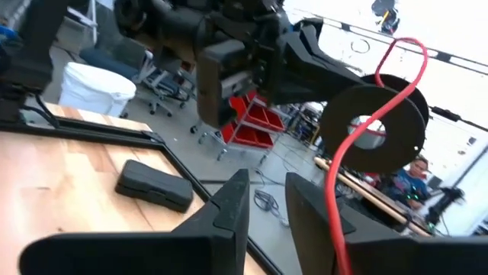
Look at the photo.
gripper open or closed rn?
Slightly open

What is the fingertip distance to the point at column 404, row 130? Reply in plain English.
Straight-line range from the fingertips to the point at column 404, row 130: 10.8 centimeters.

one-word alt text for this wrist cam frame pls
Workshop

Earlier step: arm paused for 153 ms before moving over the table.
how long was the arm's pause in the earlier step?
153 ms

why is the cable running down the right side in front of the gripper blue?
It isn't blue, that cable is red.

